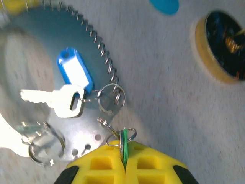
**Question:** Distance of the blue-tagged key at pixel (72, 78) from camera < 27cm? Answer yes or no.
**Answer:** Yes.

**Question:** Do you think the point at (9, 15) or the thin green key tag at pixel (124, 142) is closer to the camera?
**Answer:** The thin green key tag at pixel (124, 142).

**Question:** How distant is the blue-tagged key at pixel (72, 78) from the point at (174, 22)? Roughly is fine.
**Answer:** 23cm.

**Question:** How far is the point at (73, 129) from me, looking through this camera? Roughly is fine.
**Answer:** 16cm.

